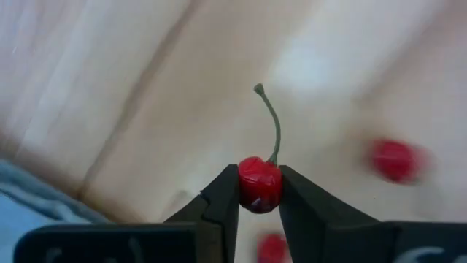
What's the z-distance of the red cherry seen at (x=392, y=154) from the camera? I need it in inches. No need to be exact.
4 in

Check whether the width of the red cherry seen at (x=392, y=154) is under 0.4 in. Return a boolean.
false

Tell me the distance between the stem seen at (x=258, y=88) and the red cherry seen at (x=392, y=154). I need it in inches. No need to be exact.
3 in

